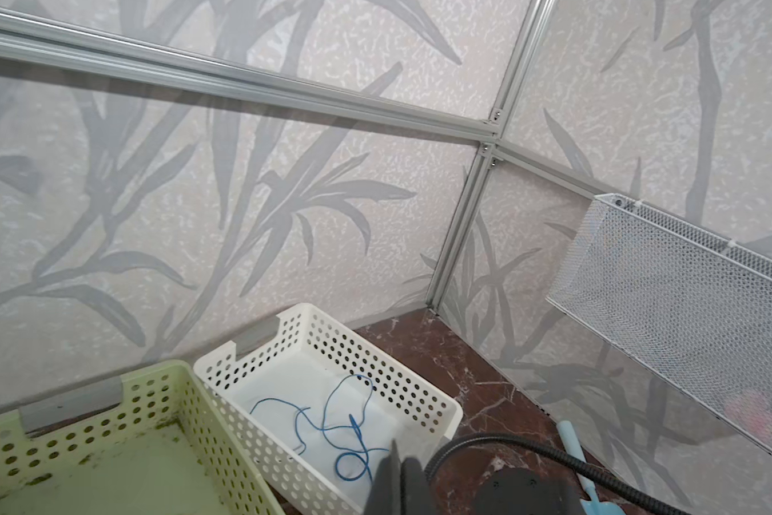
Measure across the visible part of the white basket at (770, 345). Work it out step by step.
True size ≈ 20.4 cm
Edge pixels: (692, 397), (765, 256)
Size in the image = √((765 - 692)² + (397 - 256)²) = 159 px
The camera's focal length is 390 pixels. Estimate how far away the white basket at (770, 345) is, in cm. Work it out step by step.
Depth = focal length · true size / size in the image = 390 · 20.4 / 159 = 50.0 cm
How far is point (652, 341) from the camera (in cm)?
57.0
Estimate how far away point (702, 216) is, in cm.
58.1
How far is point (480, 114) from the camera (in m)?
0.758
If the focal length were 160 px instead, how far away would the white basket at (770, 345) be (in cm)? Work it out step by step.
Depth = focal length · true size / size in the image = 160 · 20.4 / 159 = 20.5 cm
